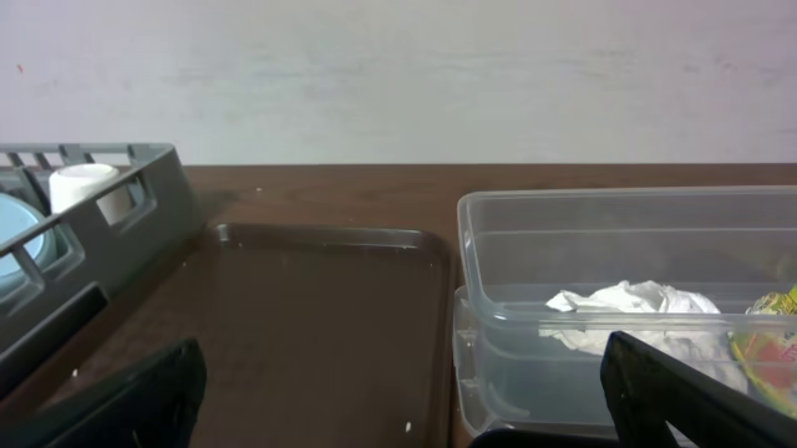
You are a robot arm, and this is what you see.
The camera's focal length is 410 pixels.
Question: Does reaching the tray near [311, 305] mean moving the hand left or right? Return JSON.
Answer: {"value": "left"}

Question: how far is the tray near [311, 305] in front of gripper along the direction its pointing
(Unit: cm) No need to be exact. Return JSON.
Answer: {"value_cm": 22}

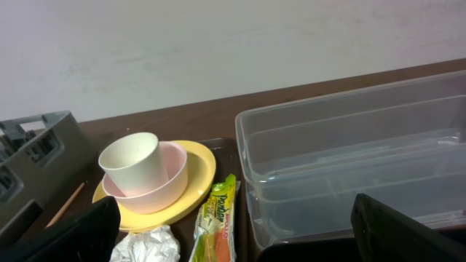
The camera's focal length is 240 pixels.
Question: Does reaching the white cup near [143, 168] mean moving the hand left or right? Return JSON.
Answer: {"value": "left"}

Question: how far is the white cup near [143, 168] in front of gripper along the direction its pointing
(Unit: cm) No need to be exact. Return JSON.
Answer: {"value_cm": 16}

